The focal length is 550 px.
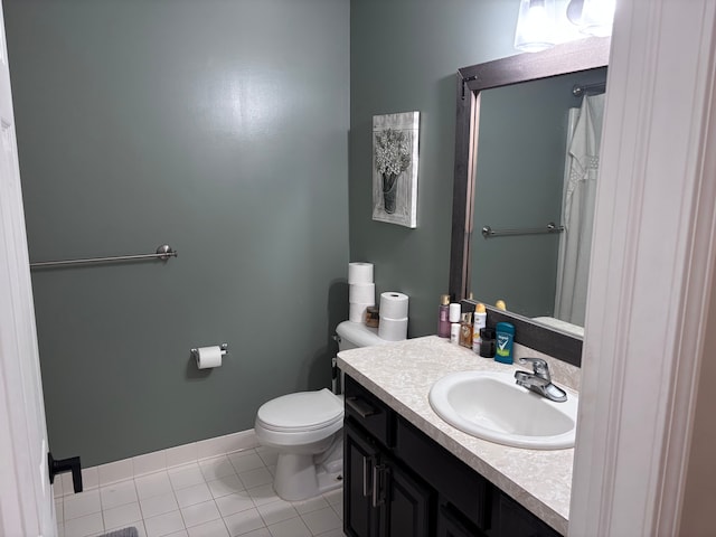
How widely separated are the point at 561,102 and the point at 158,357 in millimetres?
2077

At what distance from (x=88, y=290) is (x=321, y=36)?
1.64 metres

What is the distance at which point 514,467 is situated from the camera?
4.09 ft

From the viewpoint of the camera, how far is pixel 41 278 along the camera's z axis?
91.6 inches

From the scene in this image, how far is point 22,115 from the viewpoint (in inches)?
86.7

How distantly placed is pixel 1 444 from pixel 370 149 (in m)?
2.28

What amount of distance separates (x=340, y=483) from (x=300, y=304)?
923mm

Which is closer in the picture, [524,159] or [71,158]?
[524,159]

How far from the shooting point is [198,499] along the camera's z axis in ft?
8.21

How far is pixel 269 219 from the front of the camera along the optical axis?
9.05 ft

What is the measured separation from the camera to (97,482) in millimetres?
2592

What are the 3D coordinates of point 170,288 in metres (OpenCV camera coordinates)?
(-0.89, 0.09, 2.59)

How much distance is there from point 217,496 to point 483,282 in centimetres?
158

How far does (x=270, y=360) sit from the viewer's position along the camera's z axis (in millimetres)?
2914

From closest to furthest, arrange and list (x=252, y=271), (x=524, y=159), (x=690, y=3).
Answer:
(x=690, y=3)
(x=524, y=159)
(x=252, y=271)

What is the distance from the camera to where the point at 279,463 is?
252 centimetres

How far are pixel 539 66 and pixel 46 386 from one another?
2379 millimetres

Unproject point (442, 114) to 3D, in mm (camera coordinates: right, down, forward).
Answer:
(339, -618, 2189)

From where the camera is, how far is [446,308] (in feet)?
7.08

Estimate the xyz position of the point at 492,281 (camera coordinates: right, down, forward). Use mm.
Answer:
(505, 48, 2045)

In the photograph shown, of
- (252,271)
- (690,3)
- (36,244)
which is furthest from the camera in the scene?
(252,271)

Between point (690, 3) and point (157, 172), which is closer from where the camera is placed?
point (690, 3)
